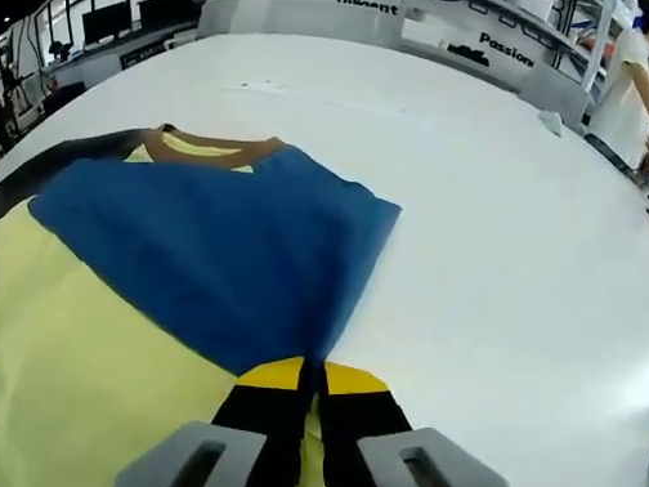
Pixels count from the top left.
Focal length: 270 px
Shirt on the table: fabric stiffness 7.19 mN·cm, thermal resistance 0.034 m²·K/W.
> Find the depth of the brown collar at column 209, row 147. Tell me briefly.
21.6 cm from the camera.
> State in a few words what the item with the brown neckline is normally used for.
Wearing on the upper body
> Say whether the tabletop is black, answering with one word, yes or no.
No
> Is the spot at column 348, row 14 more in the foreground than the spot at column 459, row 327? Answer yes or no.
no
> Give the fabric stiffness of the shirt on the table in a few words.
7.19 mN·cm
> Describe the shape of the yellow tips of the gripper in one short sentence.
The yellow tips have rounded, curved outer edges.
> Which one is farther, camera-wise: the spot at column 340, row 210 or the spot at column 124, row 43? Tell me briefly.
Looks like the spot at column 124, row 43.
